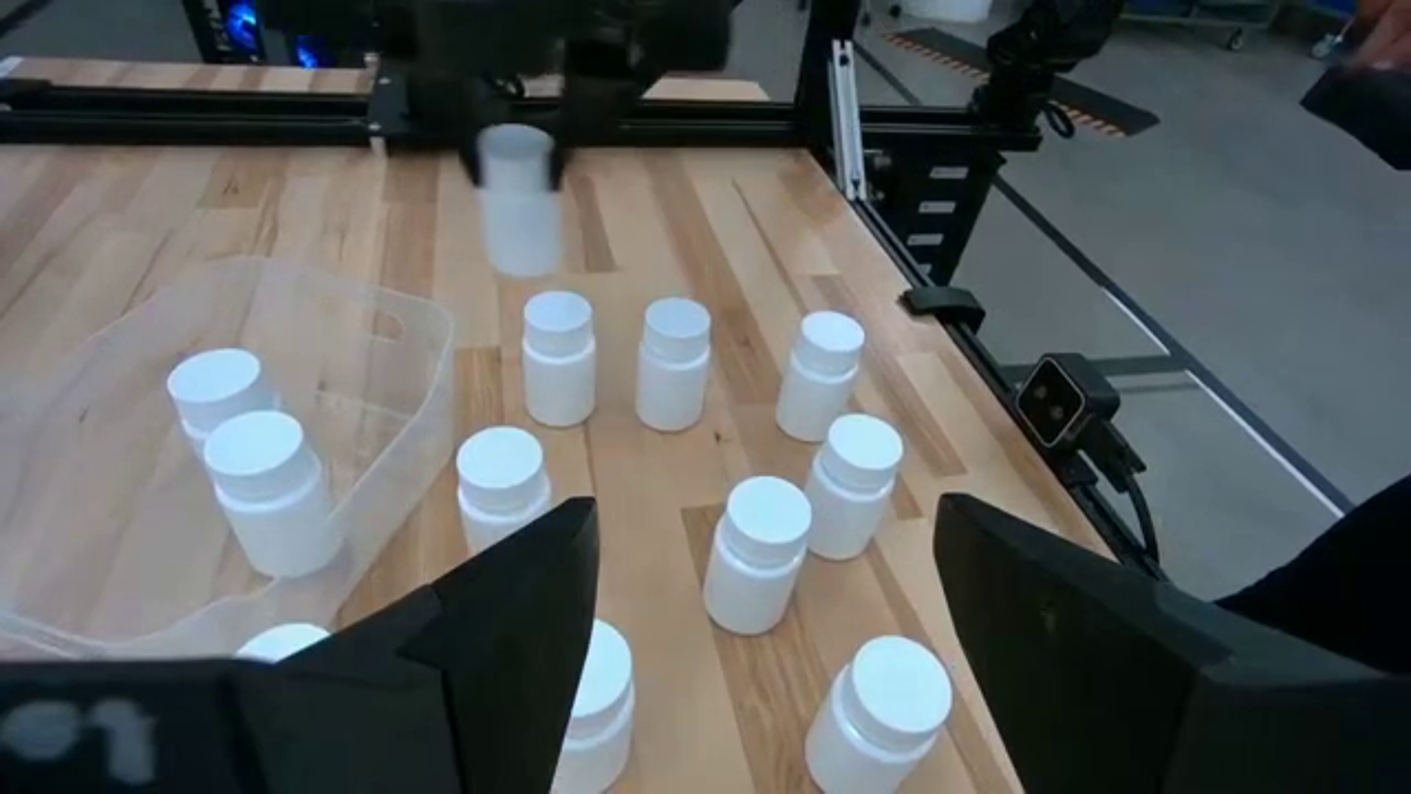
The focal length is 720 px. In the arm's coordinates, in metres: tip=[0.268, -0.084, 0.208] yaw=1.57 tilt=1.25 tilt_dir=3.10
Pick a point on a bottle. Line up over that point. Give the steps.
Bottle: at (885, 709)
Spot straight below the gripper: below the image
Gap right in the image ≈ 0.067 m
Gap up in the image ≈ 0.049 m
Image right, in the arm's axes = (cos(yaw), sin(yaw)) = (cos(1.57), sin(1.57)) = (0.001, 1.000)
Image up, in the arm's axes = (-sin(yaw), cos(yaw)) = (-1.000, 0.001)
Move = gap right × image right + gap up × image up = 0.067 × (0.001, 1.000) + 0.049 × (-1.000, 0.001) = (-0.049, 0.067) m
Target = tip + move = (0.268, -0.084) + (-0.049, 0.067) = (0.219, -0.017) m
Distance to move = √((-0.049)² + 0.067²) = 0.083 m
Lined up to begin with (within 0.02 m)? 0.083 ≥ 0.02, so no
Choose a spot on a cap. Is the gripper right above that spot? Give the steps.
Cap: at (766, 519)
Spot straight below the gripper: below the image
Gap right in the image ≈ 0.030 m
Gap up in the image ≈ 0.126 m
Image right, in the arm's axes = (cos(yaw), sin(yaw)) = (cos(1.57), sin(1.57)) = (0.001, 1.000)
Image up, in the arm's axes = (-sin(yaw), cos(yaw)) = (-1.000, 0.001)
Move = gap right × image right + gap up × image up = 0.030 × (0.001, 1.000) + 0.126 × (-1.000, 0.001) = (-0.126, 0.030) m
Target = tip + move = (0.268, -0.084) + (-0.126, 0.030) = (0.142, -0.054) m
Distance to move = √((-0.126)² + 0.030²) = 0.130 m
Lined up (within 0.02 m)? 0.130 ≥ 0.02, so no
